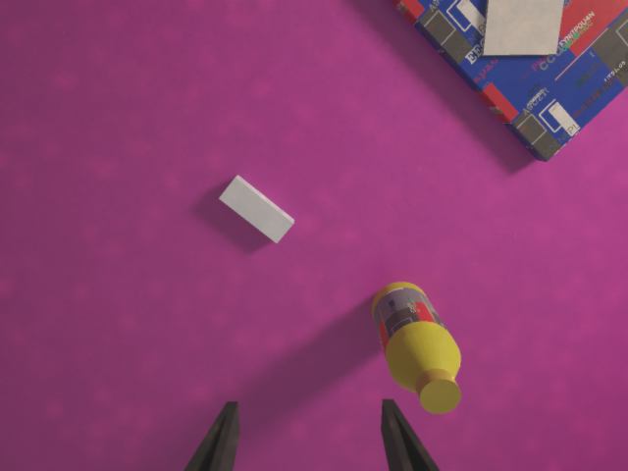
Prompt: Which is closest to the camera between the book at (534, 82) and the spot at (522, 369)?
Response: The nearer one is the book at (534, 82).

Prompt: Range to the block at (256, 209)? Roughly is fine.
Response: Maybe 39 cm.

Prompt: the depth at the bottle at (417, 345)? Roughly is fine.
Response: Around 32 cm.

